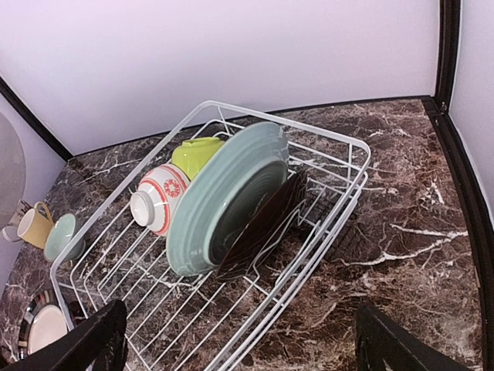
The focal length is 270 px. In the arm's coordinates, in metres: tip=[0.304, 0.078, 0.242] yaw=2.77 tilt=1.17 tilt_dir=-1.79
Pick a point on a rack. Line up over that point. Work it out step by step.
Rack: pixel (197, 322)
Going straight down, the gripper lands at: (309, 351)
Offset right in the picture ≈ -0.150 m
Offset up in the picture ≈ 0.049 m
Picture right, in the arm's axes = (cos(yaw), sin(yaw)) = (cos(2.77), sin(2.77)) = (-0.932, 0.363)
Picture up, in the arm's axes = (-sin(yaw), cos(yaw)) = (-0.363, -0.932)
Move = offset right × picture right + offset up × picture up = -0.150 × (-0.932, 0.363) + 0.049 × (-0.363, -0.932) = (0.122, -0.100) m
Target = tip + move = (0.304, 0.078) + (0.122, -0.100) = (0.426, -0.022) m
Distance to move = √(0.122² + (-0.100)²) = 0.158 m
Already lined up (within 0.02 m)? 0.158 ≥ 0.02, so no
